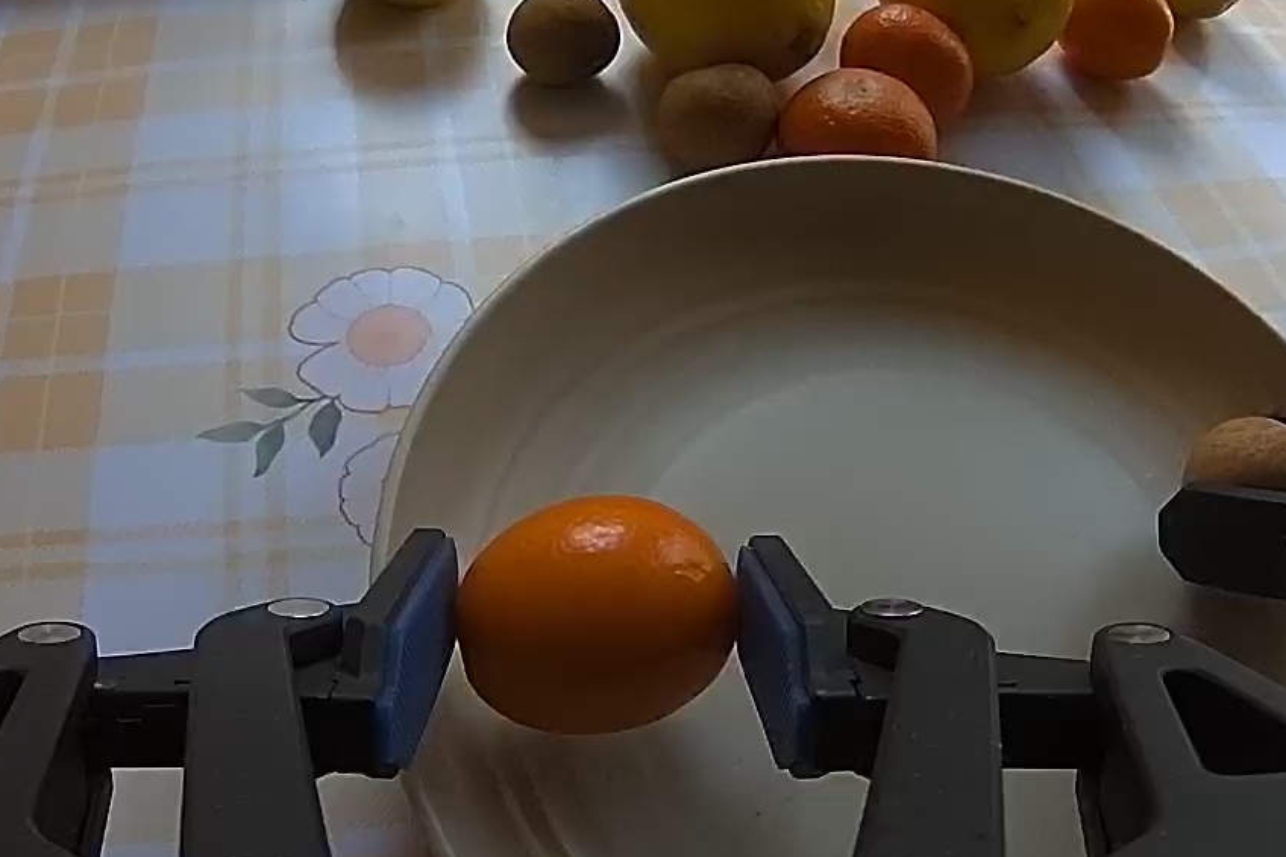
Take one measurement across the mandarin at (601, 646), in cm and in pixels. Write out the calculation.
Real span ~ 3.1 cm
Edge pixels: (577, 500), (615, 731)
Span in pixels = sqrt((615 - 577)**2 + (731 - 500)**2) = 234 px
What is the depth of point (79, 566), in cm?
18.9
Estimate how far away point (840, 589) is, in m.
0.195
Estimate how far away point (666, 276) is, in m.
0.225
